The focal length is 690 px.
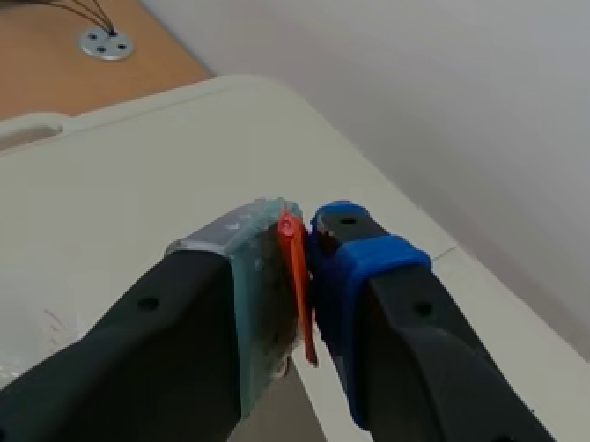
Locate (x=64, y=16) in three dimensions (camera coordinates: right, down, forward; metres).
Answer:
(-0.333, -0.298, 1.037)

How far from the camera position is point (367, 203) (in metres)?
0.596

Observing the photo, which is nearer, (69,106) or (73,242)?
(73,242)

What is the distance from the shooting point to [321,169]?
61.2 centimetres

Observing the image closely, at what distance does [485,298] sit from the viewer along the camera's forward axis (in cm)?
55.3

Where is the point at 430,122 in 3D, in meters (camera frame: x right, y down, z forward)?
(0.149, -0.108, 0.747)

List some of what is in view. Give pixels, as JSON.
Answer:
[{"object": "orange handle", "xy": [296, 291]}]

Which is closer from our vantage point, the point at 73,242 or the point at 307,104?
the point at 73,242

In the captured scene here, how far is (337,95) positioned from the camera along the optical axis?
33.12 inches

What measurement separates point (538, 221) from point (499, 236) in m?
0.057

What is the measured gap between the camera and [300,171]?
60.5cm

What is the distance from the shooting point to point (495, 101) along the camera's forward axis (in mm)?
673

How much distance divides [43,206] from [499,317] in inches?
13.97

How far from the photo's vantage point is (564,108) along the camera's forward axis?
2.019ft

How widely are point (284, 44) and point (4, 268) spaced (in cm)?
51.1

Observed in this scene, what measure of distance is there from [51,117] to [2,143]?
4.9 cm

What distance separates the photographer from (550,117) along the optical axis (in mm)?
630

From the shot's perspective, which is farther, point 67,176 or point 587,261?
point 587,261
